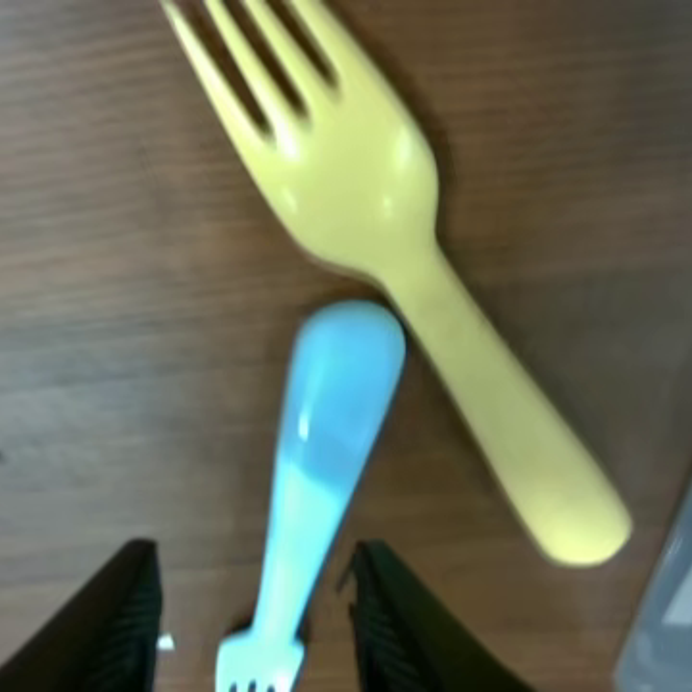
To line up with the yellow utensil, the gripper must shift right.
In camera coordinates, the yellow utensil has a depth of eleven centimetres.
